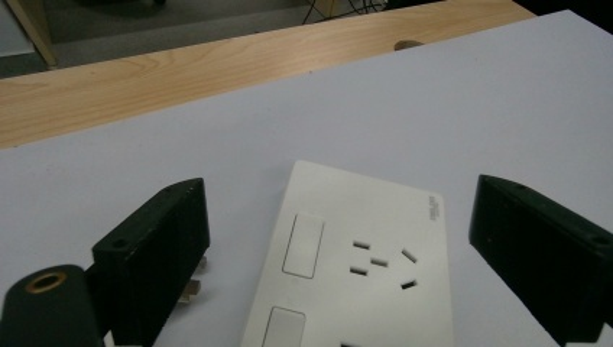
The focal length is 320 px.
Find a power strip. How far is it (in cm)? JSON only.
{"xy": [352, 292], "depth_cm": 13.4}
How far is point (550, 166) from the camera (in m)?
0.23
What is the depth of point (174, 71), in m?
0.27
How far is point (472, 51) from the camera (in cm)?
31.6
